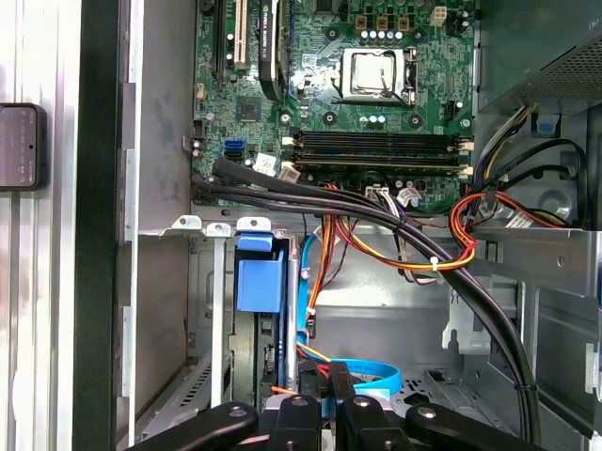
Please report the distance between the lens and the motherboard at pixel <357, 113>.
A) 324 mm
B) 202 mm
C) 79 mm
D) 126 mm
A
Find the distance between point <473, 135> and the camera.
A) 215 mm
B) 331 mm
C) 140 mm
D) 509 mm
B
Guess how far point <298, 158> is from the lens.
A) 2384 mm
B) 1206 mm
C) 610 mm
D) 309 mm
D
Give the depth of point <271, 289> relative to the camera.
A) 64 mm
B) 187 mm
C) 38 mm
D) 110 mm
B
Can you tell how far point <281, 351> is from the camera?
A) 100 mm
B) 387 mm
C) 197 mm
C
